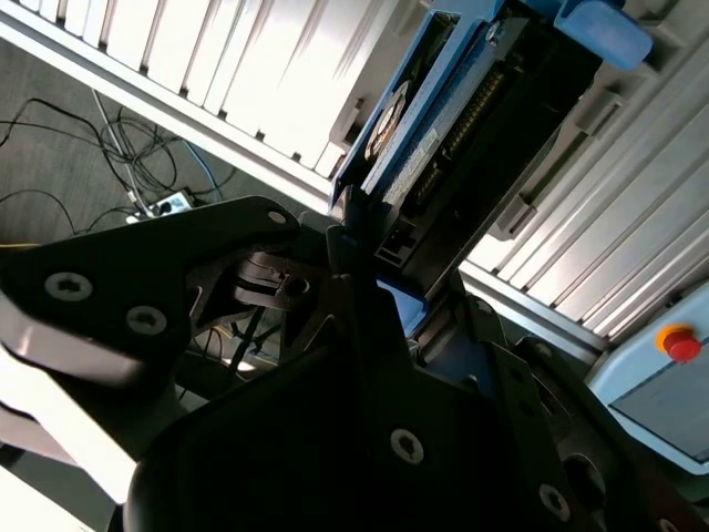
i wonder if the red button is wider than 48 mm nope
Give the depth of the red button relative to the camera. approximately 426 mm
